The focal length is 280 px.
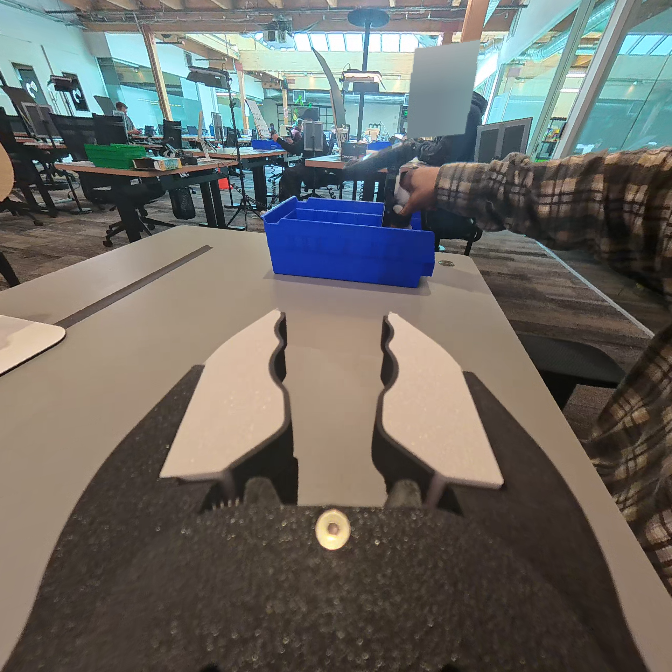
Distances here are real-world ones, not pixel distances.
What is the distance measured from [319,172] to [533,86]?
14.956 ft

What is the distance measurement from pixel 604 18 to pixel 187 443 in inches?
211.84

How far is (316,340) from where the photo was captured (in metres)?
0.36

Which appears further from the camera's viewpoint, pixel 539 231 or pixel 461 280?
pixel 461 280

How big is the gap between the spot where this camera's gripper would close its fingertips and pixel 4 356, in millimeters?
390

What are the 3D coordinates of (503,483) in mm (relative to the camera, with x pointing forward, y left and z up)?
(61, -36, -32)

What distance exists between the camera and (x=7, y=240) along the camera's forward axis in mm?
2673

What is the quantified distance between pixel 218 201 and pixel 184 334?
10.974ft

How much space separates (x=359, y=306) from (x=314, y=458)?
0.26 metres

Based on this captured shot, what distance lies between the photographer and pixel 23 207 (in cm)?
321.1

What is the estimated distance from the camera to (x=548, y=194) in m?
0.40

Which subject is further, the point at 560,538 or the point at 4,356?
the point at 4,356

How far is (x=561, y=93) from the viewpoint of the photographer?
3610mm

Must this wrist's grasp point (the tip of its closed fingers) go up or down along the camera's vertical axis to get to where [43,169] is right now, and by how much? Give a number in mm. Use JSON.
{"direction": "up", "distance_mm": 2586}

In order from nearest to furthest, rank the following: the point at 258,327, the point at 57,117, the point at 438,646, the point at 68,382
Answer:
the point at 438,646 → the point at 258,327 → the point at 68,382 → the point at 57,117

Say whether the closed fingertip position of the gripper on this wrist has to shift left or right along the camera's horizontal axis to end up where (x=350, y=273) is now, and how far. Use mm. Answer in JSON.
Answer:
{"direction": "right", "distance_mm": 27}

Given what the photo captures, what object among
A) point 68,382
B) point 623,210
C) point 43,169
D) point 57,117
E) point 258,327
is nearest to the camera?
point 258,327

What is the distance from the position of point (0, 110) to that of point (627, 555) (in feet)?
15.36

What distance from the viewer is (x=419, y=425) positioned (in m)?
0.07

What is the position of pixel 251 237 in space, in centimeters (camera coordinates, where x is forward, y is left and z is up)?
(71.1, 21.3, 24.9)

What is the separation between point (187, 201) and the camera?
10.016 feet

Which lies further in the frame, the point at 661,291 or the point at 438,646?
the point at 661,291

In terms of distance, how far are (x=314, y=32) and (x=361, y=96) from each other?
401.2cm

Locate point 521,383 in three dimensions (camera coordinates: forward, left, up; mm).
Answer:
(313, -206, -53)

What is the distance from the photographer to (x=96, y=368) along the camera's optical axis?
0.30 metres

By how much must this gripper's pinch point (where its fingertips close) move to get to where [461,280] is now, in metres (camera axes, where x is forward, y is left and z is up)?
(0.402, -0.243, 0.098)

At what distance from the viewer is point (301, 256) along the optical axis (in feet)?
1.62
